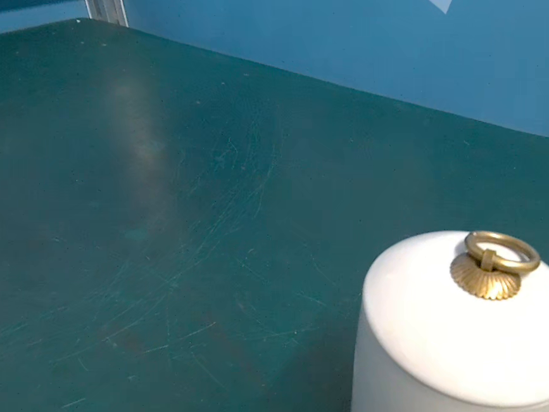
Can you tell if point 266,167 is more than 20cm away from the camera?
yes
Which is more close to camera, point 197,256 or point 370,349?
point 370,349
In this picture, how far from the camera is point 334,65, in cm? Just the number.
59.5
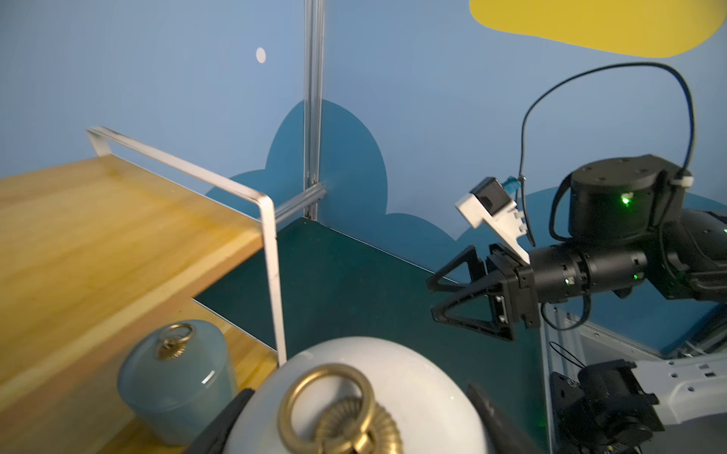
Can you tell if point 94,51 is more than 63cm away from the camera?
no
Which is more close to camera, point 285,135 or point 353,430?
point 353,430
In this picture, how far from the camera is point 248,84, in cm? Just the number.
51.6
